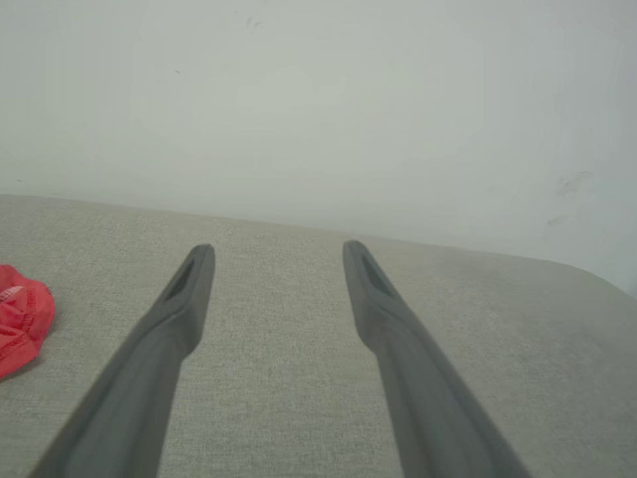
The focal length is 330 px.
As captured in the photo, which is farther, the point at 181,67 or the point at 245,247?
the point at 181,67

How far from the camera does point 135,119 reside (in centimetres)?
51.2

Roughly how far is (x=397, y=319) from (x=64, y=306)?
0.927 feet

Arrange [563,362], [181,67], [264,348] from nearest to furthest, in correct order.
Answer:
[264,348], [563,362], [181,67]

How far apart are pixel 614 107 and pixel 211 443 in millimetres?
910

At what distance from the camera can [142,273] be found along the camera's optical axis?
0.985 feet

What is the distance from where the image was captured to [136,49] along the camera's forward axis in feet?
1.518

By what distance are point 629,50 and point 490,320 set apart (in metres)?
0.649

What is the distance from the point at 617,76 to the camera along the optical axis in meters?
0.633

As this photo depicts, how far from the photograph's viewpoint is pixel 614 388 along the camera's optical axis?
332 millimetres

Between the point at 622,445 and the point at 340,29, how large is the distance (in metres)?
0.599

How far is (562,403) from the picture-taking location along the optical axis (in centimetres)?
29.6

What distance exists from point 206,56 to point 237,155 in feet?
0.538

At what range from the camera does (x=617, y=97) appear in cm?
65.8

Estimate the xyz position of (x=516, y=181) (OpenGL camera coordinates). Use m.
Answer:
(0.423, 0.124, -0.715)

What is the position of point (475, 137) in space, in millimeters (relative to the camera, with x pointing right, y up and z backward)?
(304, 199, -644)

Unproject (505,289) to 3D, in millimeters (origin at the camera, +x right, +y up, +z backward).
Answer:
(251, -68, -453)

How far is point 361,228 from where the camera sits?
700mm

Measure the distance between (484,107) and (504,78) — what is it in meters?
0.059

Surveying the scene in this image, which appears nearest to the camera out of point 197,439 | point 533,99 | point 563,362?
point 197,439

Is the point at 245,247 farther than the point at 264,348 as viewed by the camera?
Yes

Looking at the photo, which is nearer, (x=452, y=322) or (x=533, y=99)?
(x=452, y=322)

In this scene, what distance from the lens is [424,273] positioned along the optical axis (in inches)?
17.09
